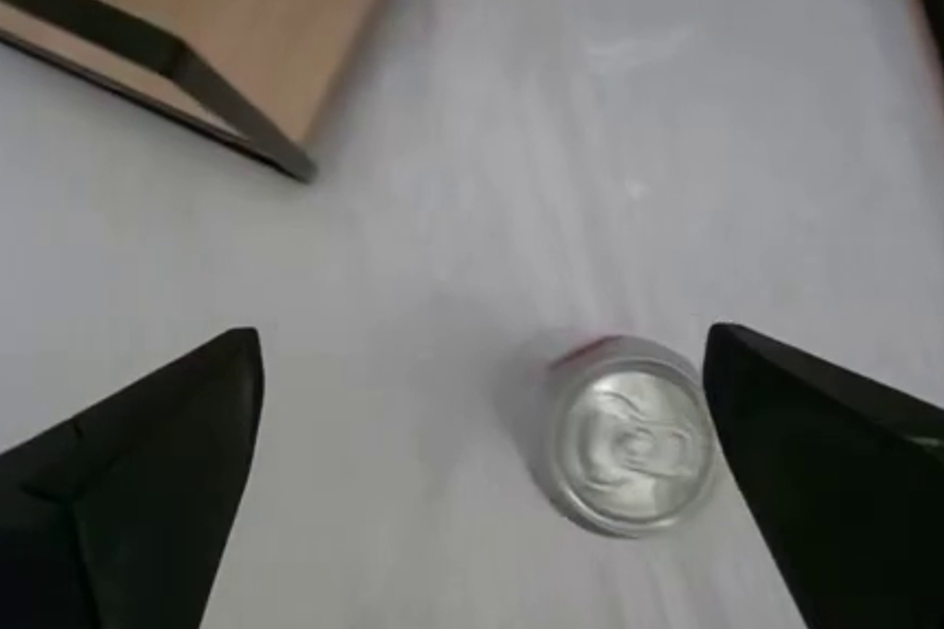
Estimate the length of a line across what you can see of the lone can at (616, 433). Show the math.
Actual size ≈ 6.1 cm
Edges: (585, 345), (651, 531)
Apparent size = √((651 - 585)² + (531 - 345)²) = 197 px
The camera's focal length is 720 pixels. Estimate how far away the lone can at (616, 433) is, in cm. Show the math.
Depth = focal length × actual size / apparent size = 720 × 6.1 / 197 = 22.3 cm
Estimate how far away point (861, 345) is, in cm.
33.6
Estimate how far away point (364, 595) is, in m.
0.34
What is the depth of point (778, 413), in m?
0.09
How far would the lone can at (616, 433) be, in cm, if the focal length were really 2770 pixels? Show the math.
Depth = focal length × actual size / apparent size = 2770 × 6.1 / 197 = 85.8 cm
